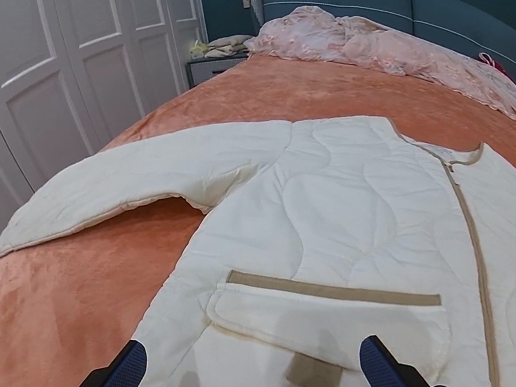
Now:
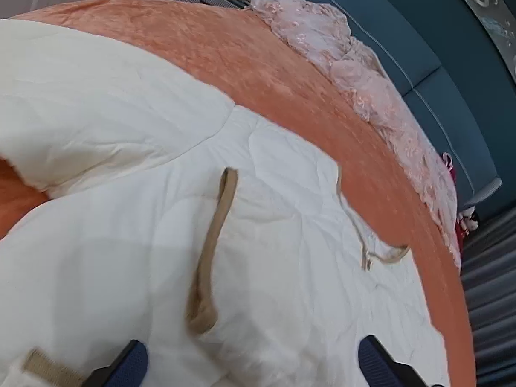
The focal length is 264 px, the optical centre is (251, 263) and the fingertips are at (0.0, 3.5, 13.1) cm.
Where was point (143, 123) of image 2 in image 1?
[243, 155]
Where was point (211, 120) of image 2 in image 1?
[282, 138]
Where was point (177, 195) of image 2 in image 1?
[286, 178]
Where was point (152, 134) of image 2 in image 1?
[252, 158]
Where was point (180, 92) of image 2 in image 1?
[252, 133]
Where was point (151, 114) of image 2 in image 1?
[244, 150]
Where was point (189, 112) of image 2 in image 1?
[265, 140]
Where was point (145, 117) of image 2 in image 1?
[242, 152]
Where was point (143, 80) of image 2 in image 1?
[226, 138]
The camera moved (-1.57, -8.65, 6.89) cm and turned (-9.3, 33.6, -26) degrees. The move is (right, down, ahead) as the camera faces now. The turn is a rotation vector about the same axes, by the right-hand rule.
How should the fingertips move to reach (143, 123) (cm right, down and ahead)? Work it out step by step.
Match in image 1: (243, 155)
Lens distortion: too large to triangulate
Estimated depth ~ 14.1 cm
Right of the camera ~ -6.9 cm
Down from the camera ~ -8.9 cm
Offset = (right, down, depth) - fingertips = (-6.9, -8.9, 14.1) - (0.0, 3.5, 13.1) = (-6.9, -12.4, 1.0) cm
If I closed now, would that point be between the fingertips? no
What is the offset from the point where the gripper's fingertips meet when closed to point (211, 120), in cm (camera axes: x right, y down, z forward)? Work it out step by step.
Match in image 1: (282, 138)
Lens distortion: too large to triangulate
Estimated depth ~ 19.6 cm
Right of the camera ~ -3.4 cm
Down from the camera ~ -11.9 cm
Offset = (right, down, depth) - fingertips = (-3.4, -11.9, 19.6) - (0.0, 3.5, 13.1) = (-3.4, -15.4, 6.5) cm
If I closed now, would that point be between the fingertips? no
